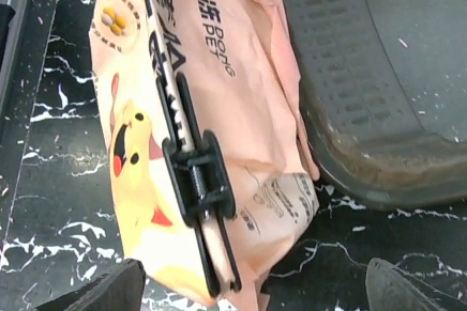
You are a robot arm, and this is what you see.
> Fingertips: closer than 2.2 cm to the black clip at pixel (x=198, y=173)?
No.
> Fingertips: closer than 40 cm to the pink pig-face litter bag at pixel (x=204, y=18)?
Yes.
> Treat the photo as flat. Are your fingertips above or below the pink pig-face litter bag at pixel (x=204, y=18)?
Below.
